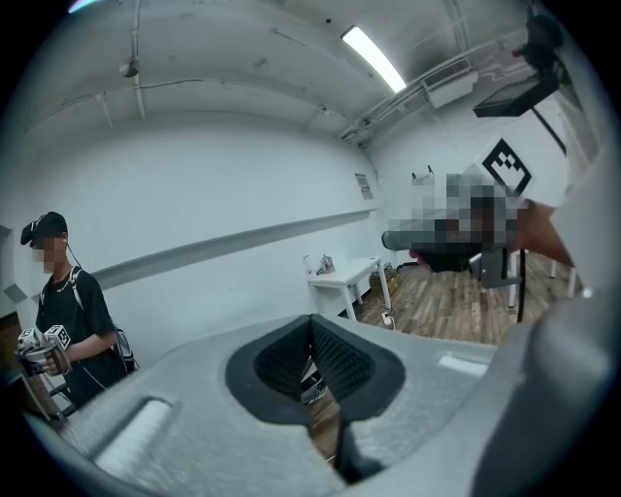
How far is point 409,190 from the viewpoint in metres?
2.57

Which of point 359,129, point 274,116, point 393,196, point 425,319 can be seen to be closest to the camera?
point 425,319

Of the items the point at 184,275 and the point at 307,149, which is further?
the point at 307,149

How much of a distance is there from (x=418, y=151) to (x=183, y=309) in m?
4.17

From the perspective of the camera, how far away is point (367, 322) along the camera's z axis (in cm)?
160.8

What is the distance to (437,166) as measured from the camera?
2.04 meters

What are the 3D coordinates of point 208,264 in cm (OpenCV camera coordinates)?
(-88.6, 16.6, 111.1)

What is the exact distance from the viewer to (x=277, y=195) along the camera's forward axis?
1.49m

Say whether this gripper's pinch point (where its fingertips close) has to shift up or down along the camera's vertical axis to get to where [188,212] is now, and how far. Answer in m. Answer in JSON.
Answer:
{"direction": "up", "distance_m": 0.322}

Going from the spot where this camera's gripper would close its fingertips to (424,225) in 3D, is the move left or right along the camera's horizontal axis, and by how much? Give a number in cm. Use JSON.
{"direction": "right", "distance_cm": 10.9}

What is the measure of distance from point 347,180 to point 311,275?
169.7 centimetres

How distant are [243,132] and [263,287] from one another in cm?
173.4

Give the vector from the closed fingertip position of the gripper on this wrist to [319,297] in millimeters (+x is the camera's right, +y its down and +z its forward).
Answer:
(105, 595, 1641)

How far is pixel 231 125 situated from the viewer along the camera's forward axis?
49.42 inches

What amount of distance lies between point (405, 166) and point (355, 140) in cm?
119.0

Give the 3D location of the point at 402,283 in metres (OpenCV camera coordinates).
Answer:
(1.629, 0.688, 2.313)

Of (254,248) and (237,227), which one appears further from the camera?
(254,248)

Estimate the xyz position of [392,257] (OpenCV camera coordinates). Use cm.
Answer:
(186.0, 28.2, 306.7)

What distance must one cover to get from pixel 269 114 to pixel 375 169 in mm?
2536

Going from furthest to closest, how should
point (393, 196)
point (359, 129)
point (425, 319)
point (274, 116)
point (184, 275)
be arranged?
point (393, 196) > point (359, 129) > point (274, 116) > point (425, 319) > point (184, 275)

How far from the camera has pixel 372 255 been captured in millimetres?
2576

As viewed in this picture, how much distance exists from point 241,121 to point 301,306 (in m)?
2.29

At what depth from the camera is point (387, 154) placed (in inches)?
106.49

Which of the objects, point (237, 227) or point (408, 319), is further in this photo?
point (408, 319)

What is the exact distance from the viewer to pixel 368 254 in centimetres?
250.5

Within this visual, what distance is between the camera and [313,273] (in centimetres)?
170.1

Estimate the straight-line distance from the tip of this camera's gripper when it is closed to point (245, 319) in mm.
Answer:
1172
